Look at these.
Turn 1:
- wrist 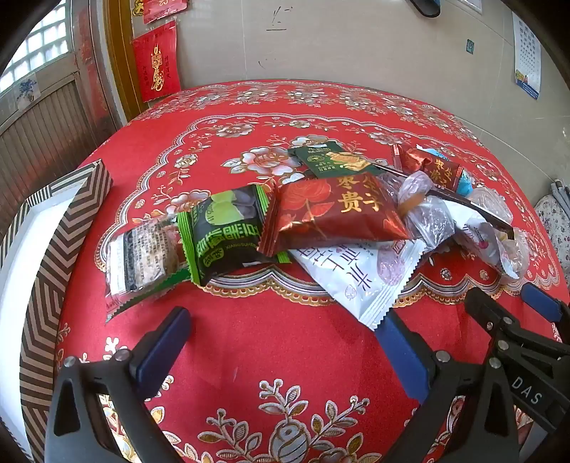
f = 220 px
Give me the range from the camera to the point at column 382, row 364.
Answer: 3.8 in
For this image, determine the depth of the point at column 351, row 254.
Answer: 4.3 in
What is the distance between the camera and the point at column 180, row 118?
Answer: 11.9 in
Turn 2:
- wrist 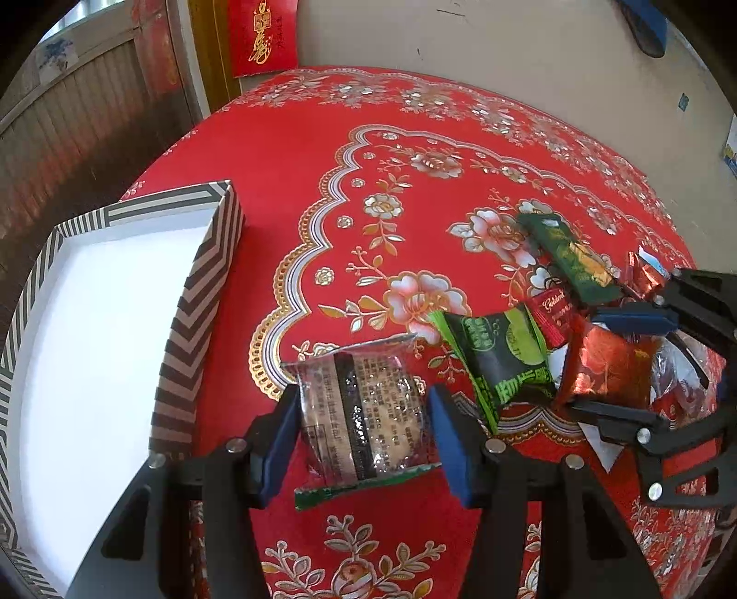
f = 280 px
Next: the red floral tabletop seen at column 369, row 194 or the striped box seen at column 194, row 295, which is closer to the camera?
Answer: The striped box
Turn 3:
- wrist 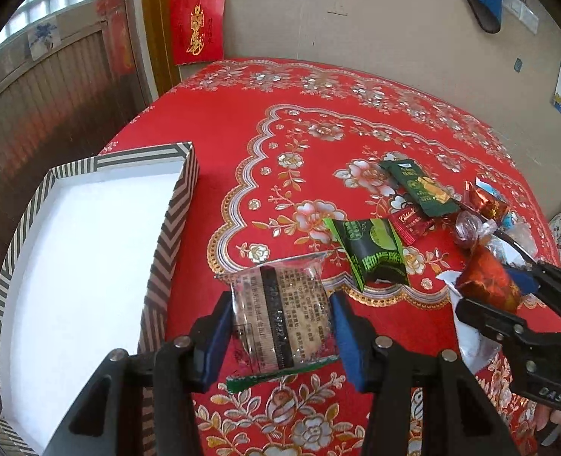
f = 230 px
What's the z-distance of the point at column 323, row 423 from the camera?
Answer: 4.2 in
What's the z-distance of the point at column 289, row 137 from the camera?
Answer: 10.4 in
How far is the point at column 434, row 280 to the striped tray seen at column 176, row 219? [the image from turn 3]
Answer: 8.6 in
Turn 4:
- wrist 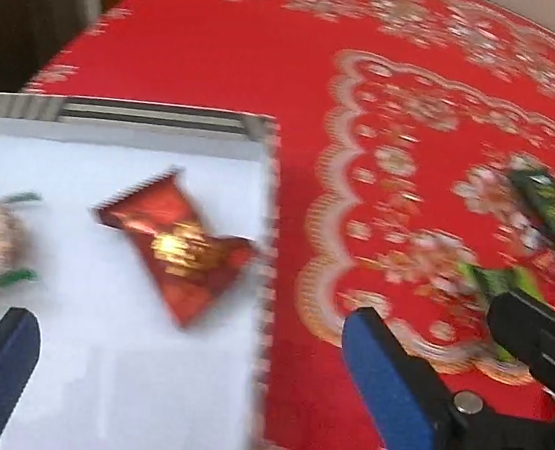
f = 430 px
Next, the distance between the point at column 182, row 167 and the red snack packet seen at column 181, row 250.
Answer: 3.0 in
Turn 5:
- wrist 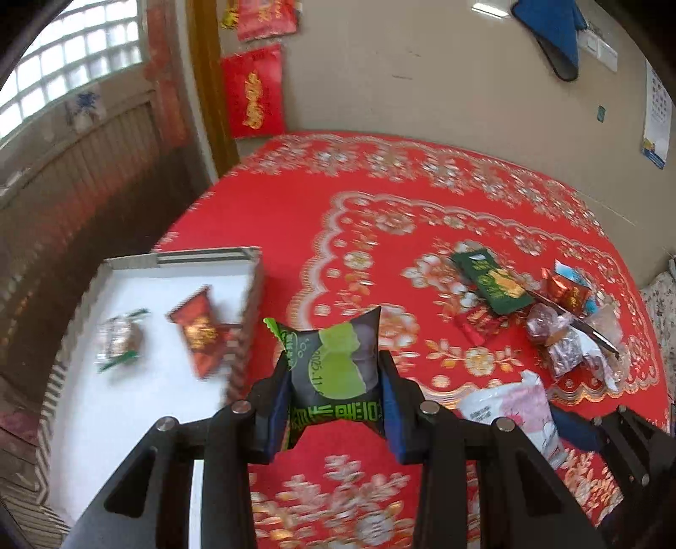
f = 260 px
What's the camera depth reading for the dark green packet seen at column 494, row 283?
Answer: 8.7 in
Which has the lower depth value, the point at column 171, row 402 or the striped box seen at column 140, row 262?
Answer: The point at column 171, row 402
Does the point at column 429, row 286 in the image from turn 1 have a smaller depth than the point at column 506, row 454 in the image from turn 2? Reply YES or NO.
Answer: NO
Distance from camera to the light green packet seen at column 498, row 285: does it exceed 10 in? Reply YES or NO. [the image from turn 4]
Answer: NO
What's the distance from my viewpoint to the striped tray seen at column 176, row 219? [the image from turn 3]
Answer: 6.3 in
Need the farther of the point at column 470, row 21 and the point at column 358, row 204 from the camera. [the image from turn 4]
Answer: The point at column 470, row 21
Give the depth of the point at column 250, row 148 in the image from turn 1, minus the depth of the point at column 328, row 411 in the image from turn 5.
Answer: 5.1 in
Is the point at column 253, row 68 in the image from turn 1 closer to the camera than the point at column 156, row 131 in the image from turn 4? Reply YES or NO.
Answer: NO
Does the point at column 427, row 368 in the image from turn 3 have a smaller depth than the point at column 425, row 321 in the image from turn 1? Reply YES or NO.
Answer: YES
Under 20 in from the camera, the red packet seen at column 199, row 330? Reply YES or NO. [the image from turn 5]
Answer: YES
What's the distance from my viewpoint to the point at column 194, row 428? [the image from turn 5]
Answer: 2.8 in
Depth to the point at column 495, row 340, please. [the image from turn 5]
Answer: 8.0 in
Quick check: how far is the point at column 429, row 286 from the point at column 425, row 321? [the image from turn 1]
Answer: 1.0 in
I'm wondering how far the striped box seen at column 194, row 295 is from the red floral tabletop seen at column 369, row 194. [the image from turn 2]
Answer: 5.4 in
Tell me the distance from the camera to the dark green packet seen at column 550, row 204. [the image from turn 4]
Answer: 10.8 in
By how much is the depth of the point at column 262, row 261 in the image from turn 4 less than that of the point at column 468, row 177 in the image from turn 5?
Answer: 8.8 in
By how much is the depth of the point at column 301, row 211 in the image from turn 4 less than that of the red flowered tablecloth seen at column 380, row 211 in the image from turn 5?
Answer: 2.9 in
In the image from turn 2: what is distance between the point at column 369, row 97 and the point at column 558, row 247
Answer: 12.0 in
